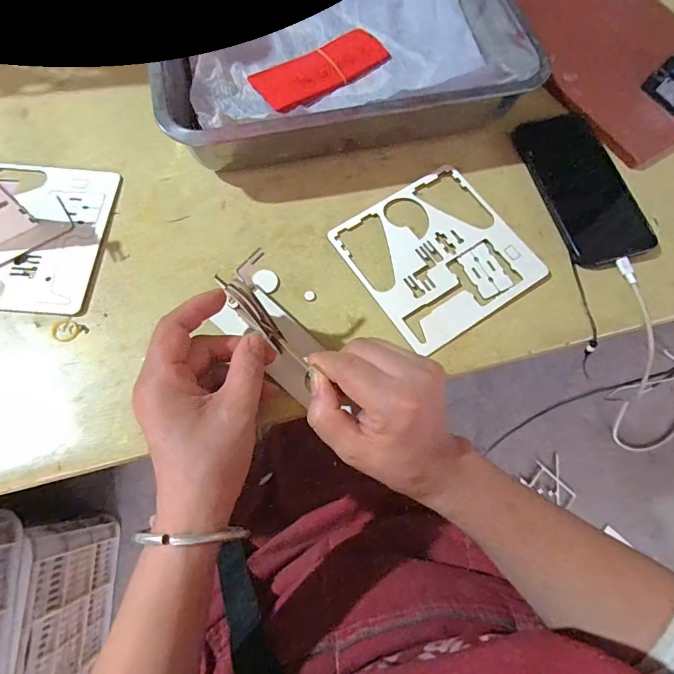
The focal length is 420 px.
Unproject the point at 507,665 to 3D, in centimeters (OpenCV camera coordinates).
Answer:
(8.8, 16.9, 21.6)

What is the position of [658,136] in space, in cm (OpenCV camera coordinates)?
(32.1, -20.0, 41.8)

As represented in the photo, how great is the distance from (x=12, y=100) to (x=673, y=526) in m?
1.434

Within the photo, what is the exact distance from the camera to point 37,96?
1.394 ft

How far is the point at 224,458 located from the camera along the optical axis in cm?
24.7

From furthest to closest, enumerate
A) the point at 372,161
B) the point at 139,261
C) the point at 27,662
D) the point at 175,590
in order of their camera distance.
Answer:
1. the point at 27,662
2. the point at 372,161
3. the point at 139,261
4. the point at 175,590

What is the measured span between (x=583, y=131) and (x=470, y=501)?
391 mm

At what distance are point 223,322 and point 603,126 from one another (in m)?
0.423

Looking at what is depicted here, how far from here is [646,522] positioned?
0.991 meters

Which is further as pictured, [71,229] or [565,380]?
[565,380]

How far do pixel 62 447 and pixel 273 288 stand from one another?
0.199m

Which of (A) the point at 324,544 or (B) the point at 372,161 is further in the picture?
(A) the point at 324,544

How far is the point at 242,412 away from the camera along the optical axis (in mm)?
261

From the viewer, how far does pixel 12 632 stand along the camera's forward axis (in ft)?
2.033

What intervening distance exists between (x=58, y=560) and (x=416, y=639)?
73.1 cm

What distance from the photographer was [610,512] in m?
1.004

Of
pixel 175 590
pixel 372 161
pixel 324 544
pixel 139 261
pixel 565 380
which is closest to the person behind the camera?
pixel 175 590

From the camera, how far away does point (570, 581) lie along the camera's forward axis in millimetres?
273

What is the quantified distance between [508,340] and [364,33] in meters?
0.365

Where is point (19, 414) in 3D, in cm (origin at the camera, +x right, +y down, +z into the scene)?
(-24.0, 5.9, 31.6)

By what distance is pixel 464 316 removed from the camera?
355 mm

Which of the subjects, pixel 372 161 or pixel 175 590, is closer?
pixel 175 590

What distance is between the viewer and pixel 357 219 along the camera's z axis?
1.262 ft
